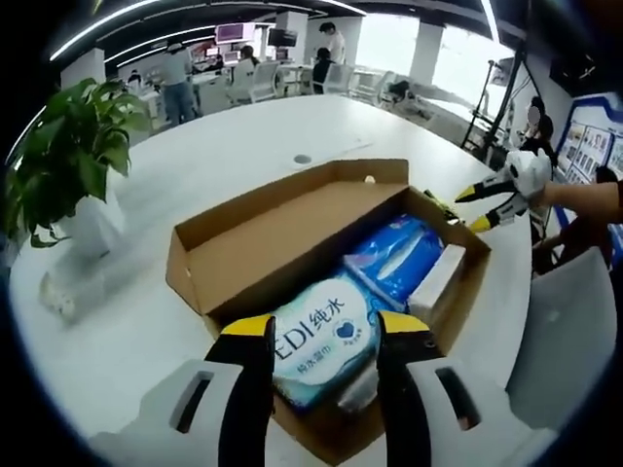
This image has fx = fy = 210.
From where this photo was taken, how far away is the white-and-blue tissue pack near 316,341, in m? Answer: 0.151 m
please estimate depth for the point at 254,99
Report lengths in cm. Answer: 213.6 cm
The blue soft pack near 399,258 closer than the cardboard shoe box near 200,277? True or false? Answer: false
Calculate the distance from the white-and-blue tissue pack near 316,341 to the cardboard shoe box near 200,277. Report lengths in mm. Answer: 127 mm
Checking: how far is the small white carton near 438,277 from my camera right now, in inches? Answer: 8.0 in
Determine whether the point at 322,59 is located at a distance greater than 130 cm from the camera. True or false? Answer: true
